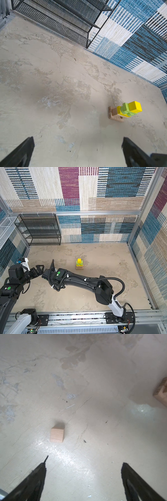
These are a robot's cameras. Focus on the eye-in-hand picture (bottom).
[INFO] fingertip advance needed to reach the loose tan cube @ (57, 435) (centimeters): 9.1
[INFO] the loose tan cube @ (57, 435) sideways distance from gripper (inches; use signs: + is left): 2.0
